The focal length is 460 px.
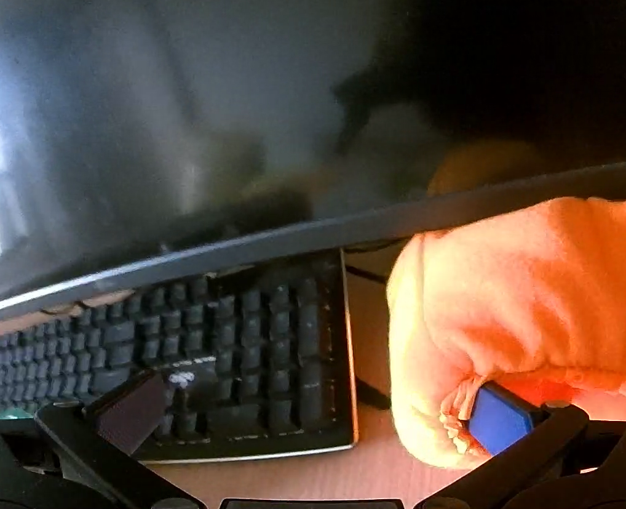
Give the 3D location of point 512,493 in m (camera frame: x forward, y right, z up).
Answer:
(0.064, 0.033, -0.039)

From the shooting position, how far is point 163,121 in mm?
213

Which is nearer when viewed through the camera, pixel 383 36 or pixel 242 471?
pixel 383 36

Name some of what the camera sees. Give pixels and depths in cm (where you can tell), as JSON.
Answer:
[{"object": "monitor", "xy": [248, 61], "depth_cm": 19.1}, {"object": "orange garment", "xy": [610, 301]}, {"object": "desk", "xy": [371, 468], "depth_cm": 23.0}]

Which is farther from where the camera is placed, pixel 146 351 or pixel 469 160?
pixel 146 351

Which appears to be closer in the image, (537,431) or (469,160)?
(537,431)

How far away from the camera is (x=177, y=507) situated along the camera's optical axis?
0.060m

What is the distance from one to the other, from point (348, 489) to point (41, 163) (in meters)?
0.255

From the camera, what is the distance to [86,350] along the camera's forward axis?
1.054 ft

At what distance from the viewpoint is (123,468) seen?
0.070 meters

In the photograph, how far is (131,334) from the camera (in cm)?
31.1

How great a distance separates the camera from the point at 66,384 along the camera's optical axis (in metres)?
0.308

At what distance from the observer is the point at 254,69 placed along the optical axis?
0.631 feet

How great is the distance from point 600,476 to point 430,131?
0.538 feet

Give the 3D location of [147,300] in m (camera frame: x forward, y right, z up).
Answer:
(0.331, -0.124, -0.034)

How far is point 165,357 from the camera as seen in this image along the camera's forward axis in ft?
0.976

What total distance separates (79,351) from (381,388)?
0.760ft

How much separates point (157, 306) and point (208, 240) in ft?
0.335
